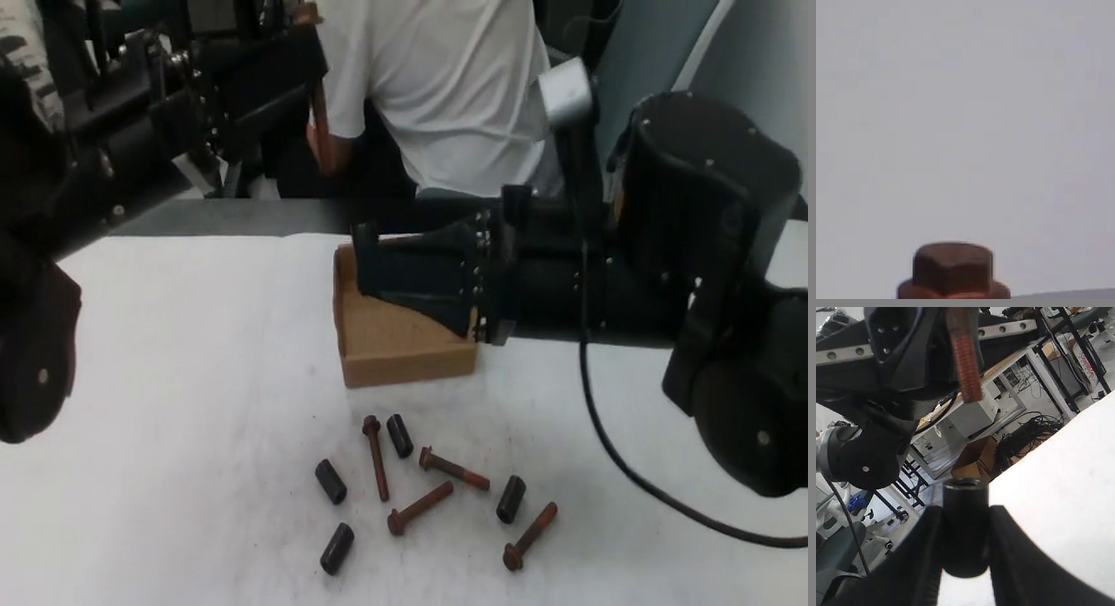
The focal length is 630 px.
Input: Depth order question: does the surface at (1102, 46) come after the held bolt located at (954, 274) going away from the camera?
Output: yes
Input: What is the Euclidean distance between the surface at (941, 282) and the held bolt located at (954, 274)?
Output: 0.1 inches
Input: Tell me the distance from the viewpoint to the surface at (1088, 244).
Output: 27.0 inches
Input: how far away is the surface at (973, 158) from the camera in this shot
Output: 28.2 inches
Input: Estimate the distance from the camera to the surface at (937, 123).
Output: 28.5 inches
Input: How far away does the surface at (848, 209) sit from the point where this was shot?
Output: 30.0 inches
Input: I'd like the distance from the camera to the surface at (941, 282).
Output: 4.2 inches
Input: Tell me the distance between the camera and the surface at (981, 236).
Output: 28.3 inches
